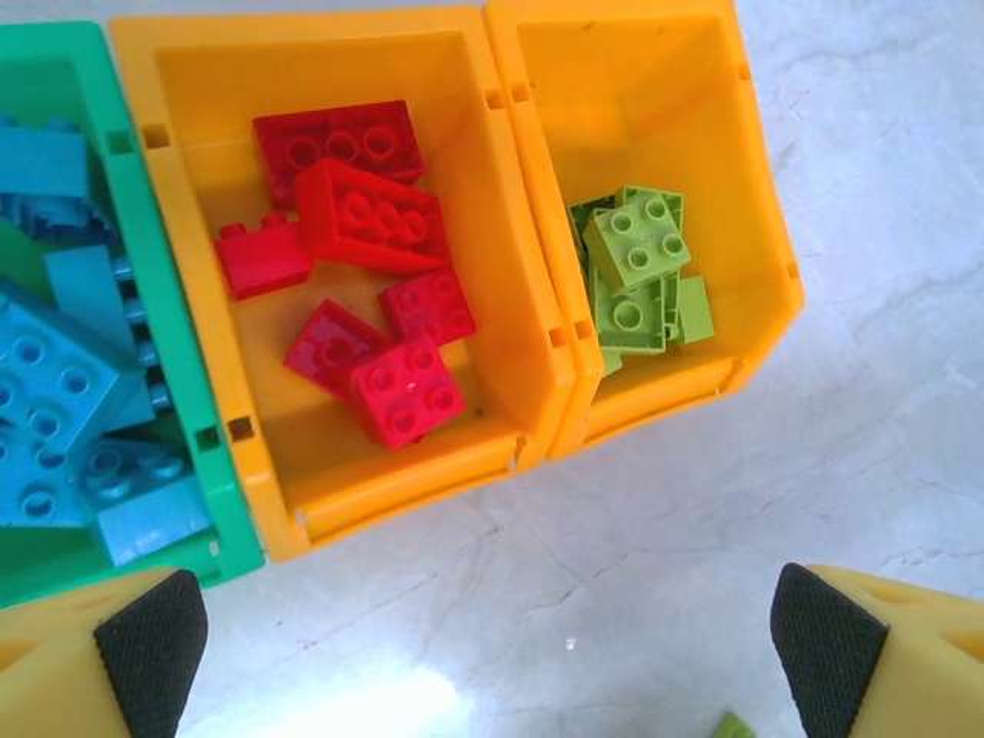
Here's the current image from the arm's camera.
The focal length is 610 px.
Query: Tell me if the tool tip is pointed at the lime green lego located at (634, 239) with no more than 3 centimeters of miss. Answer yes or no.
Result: No.
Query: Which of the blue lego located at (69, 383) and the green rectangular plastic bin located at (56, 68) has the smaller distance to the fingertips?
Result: The blue lego.
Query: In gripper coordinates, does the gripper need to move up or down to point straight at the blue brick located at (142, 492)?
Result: Down.
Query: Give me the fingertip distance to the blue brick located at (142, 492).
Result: 14.2 centimeters.
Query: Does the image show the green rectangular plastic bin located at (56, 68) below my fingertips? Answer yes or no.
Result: No.
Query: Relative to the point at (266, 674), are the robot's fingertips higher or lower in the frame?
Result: Higher.
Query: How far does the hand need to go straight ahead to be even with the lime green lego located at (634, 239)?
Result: 17.7 centimeters.
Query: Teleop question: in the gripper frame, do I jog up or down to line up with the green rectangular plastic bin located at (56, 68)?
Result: Up.
